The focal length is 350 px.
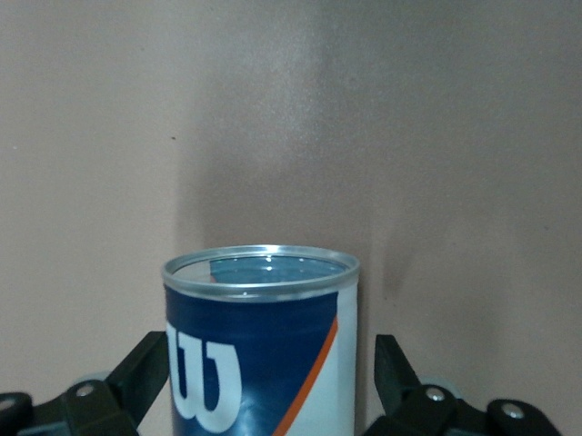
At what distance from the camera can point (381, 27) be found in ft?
0.531

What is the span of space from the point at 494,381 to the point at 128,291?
192 millimetres

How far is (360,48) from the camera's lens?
164 mm

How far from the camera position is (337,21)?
16.4 centimetres

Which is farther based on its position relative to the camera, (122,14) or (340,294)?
(122,14)

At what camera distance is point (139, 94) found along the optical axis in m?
0.178

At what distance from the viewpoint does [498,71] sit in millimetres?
158

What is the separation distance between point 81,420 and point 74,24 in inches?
7.27

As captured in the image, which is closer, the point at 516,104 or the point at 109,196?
the point at 516,104

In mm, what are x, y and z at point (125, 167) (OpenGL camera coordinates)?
(-88, 28, -182)

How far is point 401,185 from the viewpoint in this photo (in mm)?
168

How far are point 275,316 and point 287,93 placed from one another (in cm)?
11.0

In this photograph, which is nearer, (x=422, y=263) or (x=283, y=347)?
(x=283, y=347)

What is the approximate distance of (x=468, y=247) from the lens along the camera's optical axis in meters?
0.167

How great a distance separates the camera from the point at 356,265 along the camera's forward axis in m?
0.169

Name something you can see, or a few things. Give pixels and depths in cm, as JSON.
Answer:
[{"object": "can", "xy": [262, 351], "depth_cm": 10.7}]

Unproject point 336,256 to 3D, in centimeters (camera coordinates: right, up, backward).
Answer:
(2.1, -1.7, -17.3)

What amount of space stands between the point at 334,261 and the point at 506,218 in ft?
0.273
